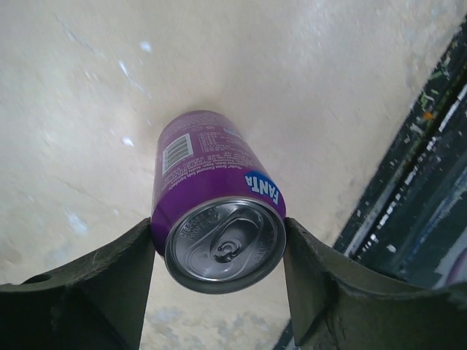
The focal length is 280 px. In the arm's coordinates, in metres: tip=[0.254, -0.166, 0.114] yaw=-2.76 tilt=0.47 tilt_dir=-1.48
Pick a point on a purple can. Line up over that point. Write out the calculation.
Purple can: at (217, 227)
Spot straight below the gripper: (221, 225)
Gap right in the picture ~ -0.004 m
Gap up in the picture ~ 0.016 m
Picture right, in the arm's axes = (cos(yaw), sin(yaw)) = (cos(-2.76), sin(-2.76)) = (-0.928, -0.372)
Picture up, in the arm's axes = (-sin(yaw), cos(yaw)) = (0.372, -0.928)
Move = gap right * picture right + gap up * picture up = -0.004 * (-0.928, -0.372) + 0.016 * (0.372, -0.928) = (0.010, -0.013) m
New position = tip + move = (0.254, -0.166) + (0.010, -0.013) = (0.264, -0.179) m
Length of the move = sqrt(0.010**2 + (-0.013)**2) = 0.016 m
Lined up before the move (within 0.02 m)? 0.016 < 0.02, so yes
